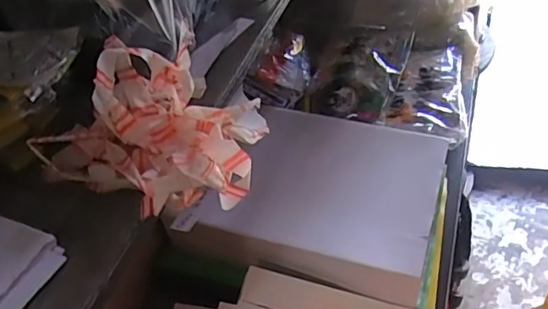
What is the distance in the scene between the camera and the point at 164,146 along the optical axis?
1.230ft

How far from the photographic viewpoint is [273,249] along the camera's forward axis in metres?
0.574

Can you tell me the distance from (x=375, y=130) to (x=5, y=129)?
16.83 inches

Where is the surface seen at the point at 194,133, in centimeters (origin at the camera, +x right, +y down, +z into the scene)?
(-5.6, -1.5, 37.8)

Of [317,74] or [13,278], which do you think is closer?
[13,278]

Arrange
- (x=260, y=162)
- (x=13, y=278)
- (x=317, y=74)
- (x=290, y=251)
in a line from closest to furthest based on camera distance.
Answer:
(x=13, y=278)
(x=290, y=251)
(x=260, y=162)
(x=317, y=74)

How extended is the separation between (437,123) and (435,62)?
0.115m

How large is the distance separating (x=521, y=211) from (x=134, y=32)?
148.3 cm

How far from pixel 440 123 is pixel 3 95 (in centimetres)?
50.1

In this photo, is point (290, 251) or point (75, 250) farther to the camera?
point (290, 251)

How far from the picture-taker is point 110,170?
36.5 centimetres

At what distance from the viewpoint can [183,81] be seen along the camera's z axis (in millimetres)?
398

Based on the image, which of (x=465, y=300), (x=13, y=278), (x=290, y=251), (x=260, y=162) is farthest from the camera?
(x=465, y=300)

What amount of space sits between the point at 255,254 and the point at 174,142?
24.8 cm

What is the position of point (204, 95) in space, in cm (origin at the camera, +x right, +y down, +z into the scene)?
(-5.6, -4.8, 42.9)

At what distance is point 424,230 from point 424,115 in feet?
0.640

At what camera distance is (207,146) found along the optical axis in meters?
0.355

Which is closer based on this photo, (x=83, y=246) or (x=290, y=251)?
(x=83, y=246)

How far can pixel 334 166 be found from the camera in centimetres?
62.6

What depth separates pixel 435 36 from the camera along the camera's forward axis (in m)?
0.819

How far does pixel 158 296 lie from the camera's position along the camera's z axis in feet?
2.005

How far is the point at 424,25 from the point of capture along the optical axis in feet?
2.637

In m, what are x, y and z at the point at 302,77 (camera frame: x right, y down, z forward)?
(0.040, -0.108, 0.745)
